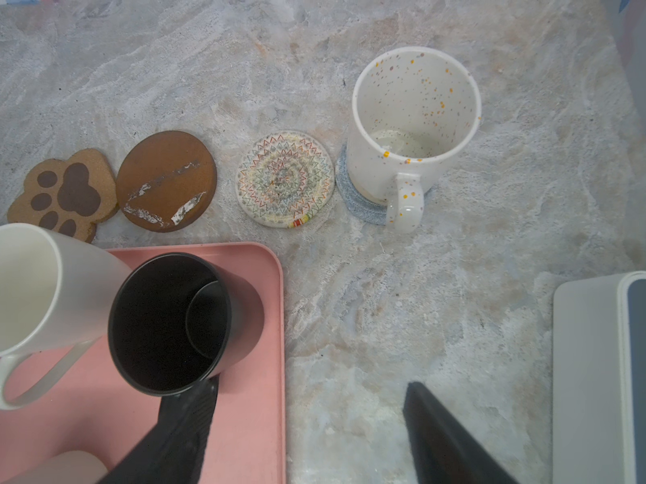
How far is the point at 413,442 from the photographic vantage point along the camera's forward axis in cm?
8.9

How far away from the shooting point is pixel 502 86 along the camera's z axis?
0.320 metres

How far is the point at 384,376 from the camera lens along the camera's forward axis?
9.86 inches

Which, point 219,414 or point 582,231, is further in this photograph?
point 582,231

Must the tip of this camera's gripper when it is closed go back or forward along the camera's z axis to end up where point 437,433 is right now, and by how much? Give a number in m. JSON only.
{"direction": "back", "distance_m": 0.023}

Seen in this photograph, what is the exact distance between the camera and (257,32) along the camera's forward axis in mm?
350

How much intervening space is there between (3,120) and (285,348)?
0.449 meters

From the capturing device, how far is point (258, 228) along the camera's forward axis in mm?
288

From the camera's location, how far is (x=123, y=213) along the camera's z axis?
286mm

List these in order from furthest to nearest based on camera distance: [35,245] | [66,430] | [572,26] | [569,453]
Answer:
[572,26]
[66,430]
[569,453]
[35,245]

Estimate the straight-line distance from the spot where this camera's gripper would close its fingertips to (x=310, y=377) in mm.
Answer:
170

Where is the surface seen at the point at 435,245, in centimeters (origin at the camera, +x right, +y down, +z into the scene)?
(11.3, 0.3, 27.8)

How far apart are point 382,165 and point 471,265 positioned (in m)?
0.143

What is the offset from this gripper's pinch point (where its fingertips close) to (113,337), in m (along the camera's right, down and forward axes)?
(-0.130, 0.007, 0.073)

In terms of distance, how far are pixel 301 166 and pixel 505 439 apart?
0.301 m

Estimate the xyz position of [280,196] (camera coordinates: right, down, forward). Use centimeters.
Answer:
(-4.6, -4.6, 29.1)

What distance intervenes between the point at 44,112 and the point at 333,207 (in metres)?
0.387

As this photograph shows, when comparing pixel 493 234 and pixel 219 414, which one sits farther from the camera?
pixel 493 234

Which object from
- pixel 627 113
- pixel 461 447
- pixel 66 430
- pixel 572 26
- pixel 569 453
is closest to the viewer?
pixel 461 447

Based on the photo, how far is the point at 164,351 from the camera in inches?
8.32

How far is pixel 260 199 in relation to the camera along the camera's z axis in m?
0.291

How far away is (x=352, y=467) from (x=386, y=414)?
0.164 ft

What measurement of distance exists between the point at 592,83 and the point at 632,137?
2.73 inches

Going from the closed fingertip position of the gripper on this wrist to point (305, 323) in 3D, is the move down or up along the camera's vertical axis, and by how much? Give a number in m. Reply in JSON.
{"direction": "down", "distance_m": 0.023}

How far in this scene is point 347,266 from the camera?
0.903 feet

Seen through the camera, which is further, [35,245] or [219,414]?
[219,414]

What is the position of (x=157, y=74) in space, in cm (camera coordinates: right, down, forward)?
(-21.4, -20.2, 34.1)
